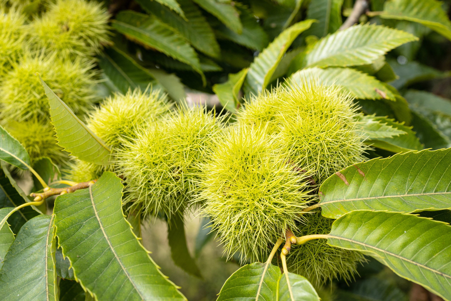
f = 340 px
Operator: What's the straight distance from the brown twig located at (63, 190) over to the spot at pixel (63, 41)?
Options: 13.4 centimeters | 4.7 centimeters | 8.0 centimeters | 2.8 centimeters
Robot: 13.4 centimeters
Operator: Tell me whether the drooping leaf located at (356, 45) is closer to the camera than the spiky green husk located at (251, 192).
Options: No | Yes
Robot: No
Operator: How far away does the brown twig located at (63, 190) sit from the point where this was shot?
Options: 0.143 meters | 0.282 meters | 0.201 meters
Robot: 0.201 meters
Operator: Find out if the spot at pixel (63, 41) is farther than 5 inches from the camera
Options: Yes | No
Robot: Yes
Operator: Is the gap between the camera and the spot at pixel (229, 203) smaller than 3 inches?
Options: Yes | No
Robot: No
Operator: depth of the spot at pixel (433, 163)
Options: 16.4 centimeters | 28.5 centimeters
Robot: 16.4 centimeters
